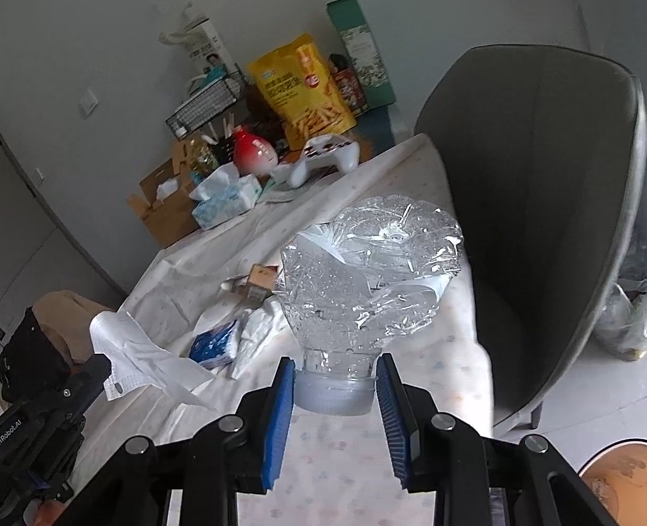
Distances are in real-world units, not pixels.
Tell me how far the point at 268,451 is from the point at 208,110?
0.997 metres

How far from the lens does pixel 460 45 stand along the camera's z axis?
72.3cm

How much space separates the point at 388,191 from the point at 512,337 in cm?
34.2

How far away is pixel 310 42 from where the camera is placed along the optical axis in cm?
63.4

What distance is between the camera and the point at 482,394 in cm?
21.0

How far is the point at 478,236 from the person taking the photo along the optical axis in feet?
1.844

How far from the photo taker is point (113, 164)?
1.162 m

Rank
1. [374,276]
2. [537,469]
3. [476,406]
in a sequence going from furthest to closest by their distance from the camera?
[476,406]
[374,276]
[537,469]

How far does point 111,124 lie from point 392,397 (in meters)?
1.457

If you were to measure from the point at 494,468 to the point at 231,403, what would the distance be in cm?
29.2

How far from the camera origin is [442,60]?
768 millimetres

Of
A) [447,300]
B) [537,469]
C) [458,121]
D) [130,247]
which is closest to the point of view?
[537,469]

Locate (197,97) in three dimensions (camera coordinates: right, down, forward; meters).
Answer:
(-0.384, -0.505, 0.821)

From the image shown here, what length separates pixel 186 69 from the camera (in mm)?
882

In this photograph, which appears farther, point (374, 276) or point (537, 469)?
point (374, 276)

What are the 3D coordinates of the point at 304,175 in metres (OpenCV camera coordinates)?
(-0.038, -0.170, 0.606)

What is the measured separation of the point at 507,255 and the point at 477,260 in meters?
0.088

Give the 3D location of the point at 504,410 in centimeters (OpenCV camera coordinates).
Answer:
(28.6, 23.1, 40.7)

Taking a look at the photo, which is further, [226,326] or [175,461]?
[226,326]

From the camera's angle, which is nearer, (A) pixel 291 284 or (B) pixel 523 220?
(A) pixel 291 284

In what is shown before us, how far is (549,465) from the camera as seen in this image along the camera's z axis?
0.156 feet

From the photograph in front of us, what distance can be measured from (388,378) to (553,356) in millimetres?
371

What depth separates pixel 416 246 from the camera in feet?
0.433
